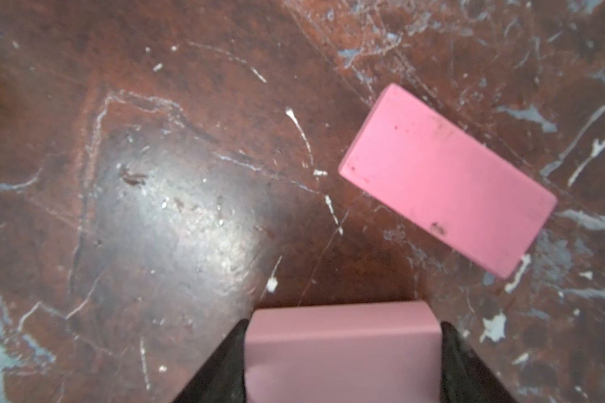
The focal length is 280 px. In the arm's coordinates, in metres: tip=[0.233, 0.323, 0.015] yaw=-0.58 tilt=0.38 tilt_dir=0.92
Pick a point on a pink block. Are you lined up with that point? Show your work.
Pink block: at (413, 158)
Spot straight below the gripper: (337, 333)
Gap right in the picture ≈ 0.022 m
Gap up in the picture ≈ 0.055 m
Picture right, in the arm's axes = (cos(yaw), sin(yaw)) = (cos(-0.58), sin(-0.58)) = (0.836, -0.548)
Picture up, in the arm's axes = (-sin(yaw), cos(yaw)) = (0.548, 0.836)
Move = gap right * picture right + gap up * picture up = 0.022 * (0.836, -0.548) + 0.055 * (0.548, 0.836) = (0.049, 0.034) m
Target = tip + move = (0.233, 0.323) + (0.049, 0.034) = (0.282, 0.357) m
Length of the move = sqrt(0.049^2 + 0.034^2) = 0.060 m
Lined up (within 0.02 m)? 0.060 >= 0.02, so no
